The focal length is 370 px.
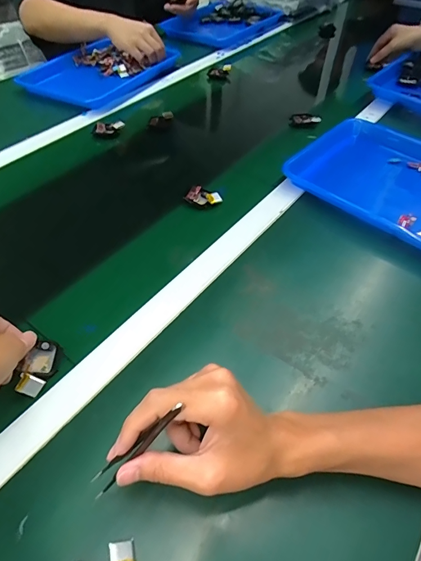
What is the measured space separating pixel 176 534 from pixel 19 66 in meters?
2.288

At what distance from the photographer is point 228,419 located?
25.4 centimetres

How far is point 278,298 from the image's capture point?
450 millimetres

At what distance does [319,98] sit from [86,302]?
1.693 m

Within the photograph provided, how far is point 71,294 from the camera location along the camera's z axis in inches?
16.71

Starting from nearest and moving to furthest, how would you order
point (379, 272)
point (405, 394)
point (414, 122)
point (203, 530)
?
point (203, 530)
point (405, 394)
point (379, 272)
point (414, 122)

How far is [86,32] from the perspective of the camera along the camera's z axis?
0.868 meters

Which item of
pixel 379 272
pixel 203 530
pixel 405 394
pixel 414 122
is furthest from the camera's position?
pixel 414 122

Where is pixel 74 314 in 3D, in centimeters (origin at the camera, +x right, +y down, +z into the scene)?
(-15.5, 3.9, 41.6)

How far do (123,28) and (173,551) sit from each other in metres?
0.958

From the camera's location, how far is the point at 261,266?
48.1 centimetres

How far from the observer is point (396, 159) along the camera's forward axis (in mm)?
642

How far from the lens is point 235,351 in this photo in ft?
1.313

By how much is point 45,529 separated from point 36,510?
0.018 meters

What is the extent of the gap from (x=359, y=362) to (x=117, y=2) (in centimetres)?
123.8

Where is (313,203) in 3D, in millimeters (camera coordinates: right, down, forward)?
(163, -123, 582)

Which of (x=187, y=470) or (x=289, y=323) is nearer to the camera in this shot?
(x=187, y=470)

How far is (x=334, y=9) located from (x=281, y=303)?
4.281 ft

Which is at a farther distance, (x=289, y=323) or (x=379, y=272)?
(x=379, y=272)

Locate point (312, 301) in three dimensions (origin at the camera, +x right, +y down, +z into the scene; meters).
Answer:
(0.127, 0.025, 0.453)

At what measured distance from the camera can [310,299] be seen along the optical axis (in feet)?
1.491

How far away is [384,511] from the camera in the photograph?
29.6cm

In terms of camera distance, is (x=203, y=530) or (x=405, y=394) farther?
(x=405, y=394)
